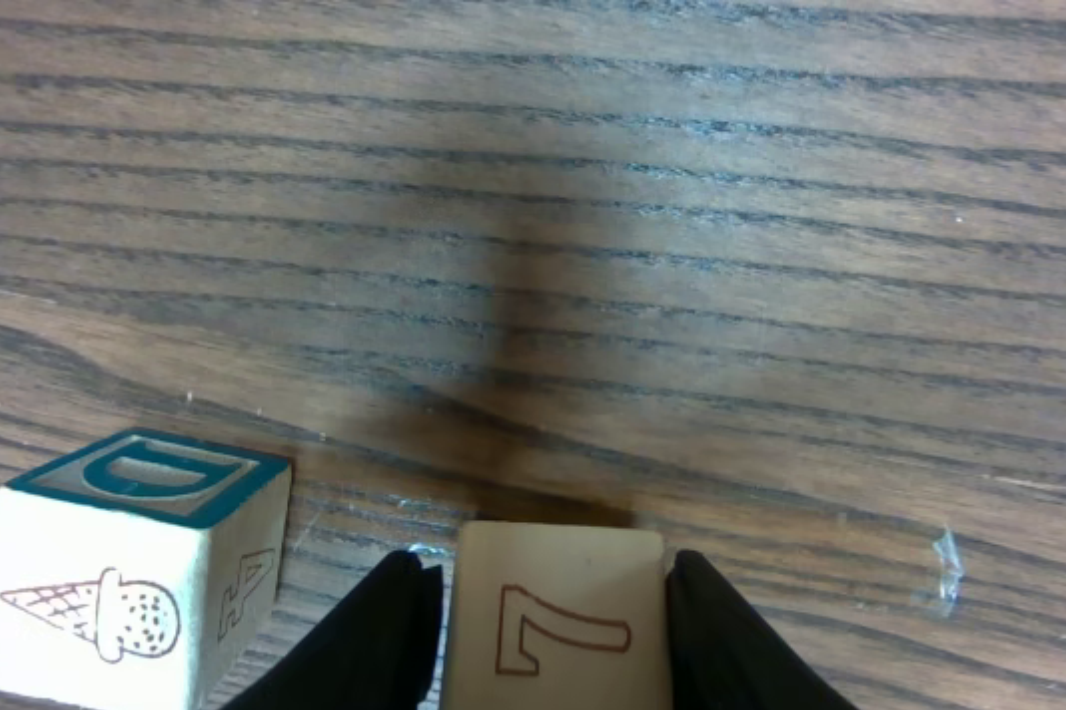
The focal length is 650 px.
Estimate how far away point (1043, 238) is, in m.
0.105
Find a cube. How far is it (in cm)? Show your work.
Pixel: (559, 621)
Endpoints: (450, 620), (665, 620)
Span in the image = 665 - 450 = 215 px
Actual span ≈ 2.8 cm
Depth = focal length × actual span / span in the image = 650 × 2.8 / 215 = 8.5 cm
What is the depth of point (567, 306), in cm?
10.9
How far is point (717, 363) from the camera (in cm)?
11.0
